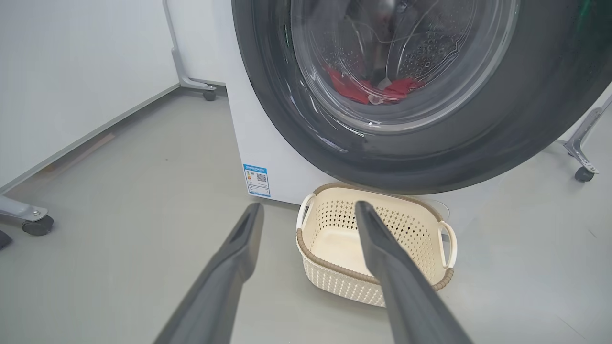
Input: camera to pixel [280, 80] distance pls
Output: 16.4 inches
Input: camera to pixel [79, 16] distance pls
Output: 25.7 inches
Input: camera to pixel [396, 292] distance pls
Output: 2.8 inches
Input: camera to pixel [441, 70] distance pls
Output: 15.6 inches
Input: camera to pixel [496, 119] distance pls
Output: 13.8 inches
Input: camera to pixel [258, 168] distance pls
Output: 23.5 inches
